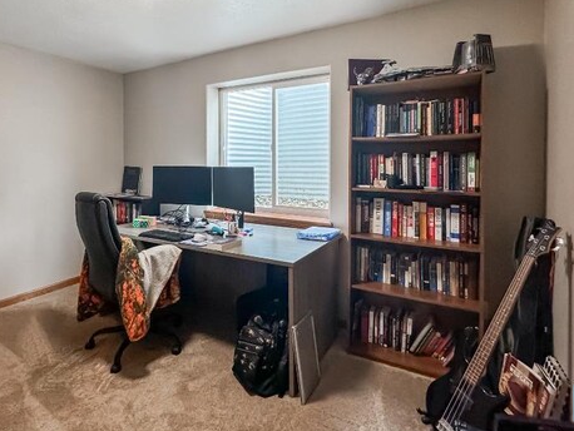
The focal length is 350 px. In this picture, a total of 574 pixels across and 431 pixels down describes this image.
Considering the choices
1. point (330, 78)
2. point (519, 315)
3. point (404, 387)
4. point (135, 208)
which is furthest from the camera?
point (135, 208)

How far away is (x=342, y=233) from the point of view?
2752mm

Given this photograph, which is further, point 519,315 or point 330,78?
point 330,78

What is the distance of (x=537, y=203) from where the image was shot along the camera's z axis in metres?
2.17

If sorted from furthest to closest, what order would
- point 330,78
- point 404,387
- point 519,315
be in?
point 330,78 > point 404,387 > point 519,315

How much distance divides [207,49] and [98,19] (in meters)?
0.97

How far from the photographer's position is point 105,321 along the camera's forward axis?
9.05 ft

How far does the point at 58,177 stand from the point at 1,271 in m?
0.97

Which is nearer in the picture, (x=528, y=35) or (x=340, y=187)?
(x=528, y=35)

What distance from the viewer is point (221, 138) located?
3405 millimetres

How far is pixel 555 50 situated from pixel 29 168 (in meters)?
3.96

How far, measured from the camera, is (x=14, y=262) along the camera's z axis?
2980mm

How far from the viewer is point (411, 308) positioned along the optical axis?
2.53m

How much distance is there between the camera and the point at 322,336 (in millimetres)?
2404

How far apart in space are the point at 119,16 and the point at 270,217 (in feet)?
6.37

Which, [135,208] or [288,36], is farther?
[135,208]

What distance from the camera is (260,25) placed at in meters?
2.52

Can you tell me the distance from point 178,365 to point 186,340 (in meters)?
0.35

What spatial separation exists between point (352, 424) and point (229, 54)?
9.50 ft

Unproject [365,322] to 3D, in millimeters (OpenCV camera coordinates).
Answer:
(511, 710, 2493)

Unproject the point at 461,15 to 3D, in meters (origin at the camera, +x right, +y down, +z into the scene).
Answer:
(1.09, -1.27, 2.21)

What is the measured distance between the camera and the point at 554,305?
1974 millimetres

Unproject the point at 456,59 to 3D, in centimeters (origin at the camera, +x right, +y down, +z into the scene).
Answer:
(96, -90, 202)
